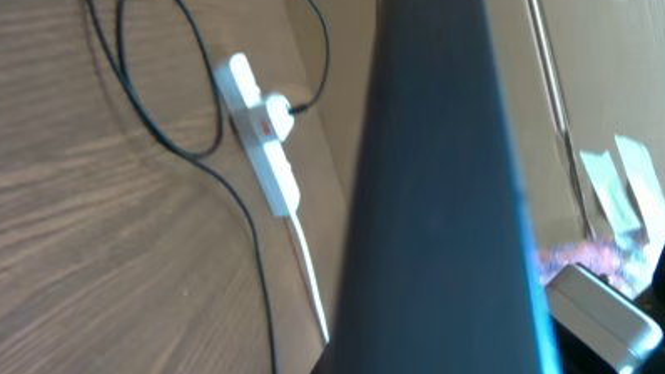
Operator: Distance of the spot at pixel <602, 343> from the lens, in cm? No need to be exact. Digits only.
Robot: 19
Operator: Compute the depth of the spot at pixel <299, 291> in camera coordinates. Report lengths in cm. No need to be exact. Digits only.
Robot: 72
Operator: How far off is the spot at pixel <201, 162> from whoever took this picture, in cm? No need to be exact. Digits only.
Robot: 55
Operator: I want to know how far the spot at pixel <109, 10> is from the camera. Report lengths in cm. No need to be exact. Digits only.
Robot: 46
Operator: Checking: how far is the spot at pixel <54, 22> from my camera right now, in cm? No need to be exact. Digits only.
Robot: 39
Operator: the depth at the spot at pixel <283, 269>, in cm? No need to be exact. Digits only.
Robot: 69
